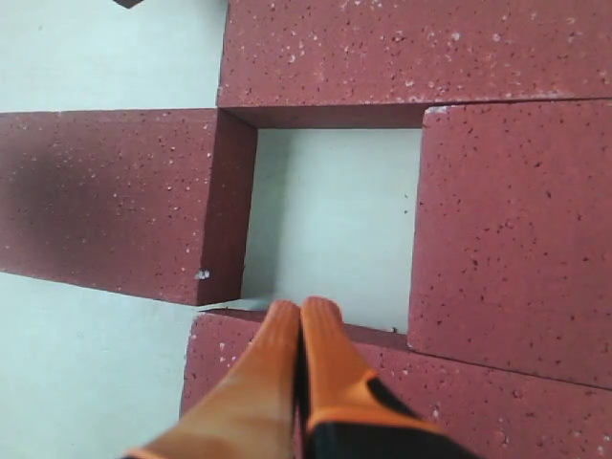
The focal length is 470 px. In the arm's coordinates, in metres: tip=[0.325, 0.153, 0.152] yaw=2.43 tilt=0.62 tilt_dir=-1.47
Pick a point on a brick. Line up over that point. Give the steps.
Brick: at (121, 201)
Where the gripper would land: (413, 291)
Offset right in the image ≈ -0.189 m
Offset up in the image ≈ 0.046 m
Image right, in the arm's axes = (cos(yaw), sin(yaw)) = (cos(2.43), sin(2.43)) = (-0.757, 0.653)
Image up, in the arm's axes = (-sin(yaw), cos(yaw)) = (-0.653, -0.757)
Move = offset right · image right + offset up · image up = -0.189 · (-0.757, 0.653) + 0.046 · (-0.653, -0.757) = (0.113, -0.158) m
Target = tip + move = (0.325, 0.153) + (0.113, -0.158) = (0.438, -0.005) m
Distance to move = √(0.113² + (-0.158)²) = 0.194 m
Lined up to begin with (within 0.02 m)? 0.194 ≥ 0.02, so no
